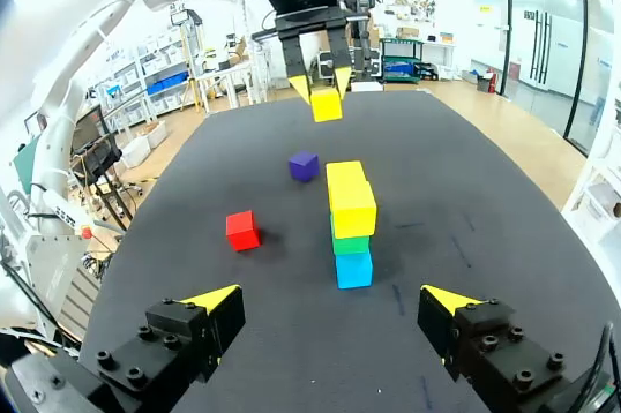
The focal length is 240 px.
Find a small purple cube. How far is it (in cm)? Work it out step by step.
Pixel: (302, 165)
Edge pixels: (303, 151), (303, 181)
Apparent span = 181 - 151 = 30 px
True span ~ 4.3 cm
Depth = focal length * true span / apparent span = 240 * 4.3 / 30 = 34.4 cm
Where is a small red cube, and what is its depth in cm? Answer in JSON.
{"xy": [244, 235], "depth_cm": 24.1}
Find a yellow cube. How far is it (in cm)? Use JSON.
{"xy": [326, 103], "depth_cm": 24.7}
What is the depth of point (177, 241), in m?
0.264
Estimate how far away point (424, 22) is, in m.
3.418
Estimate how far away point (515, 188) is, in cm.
31.0
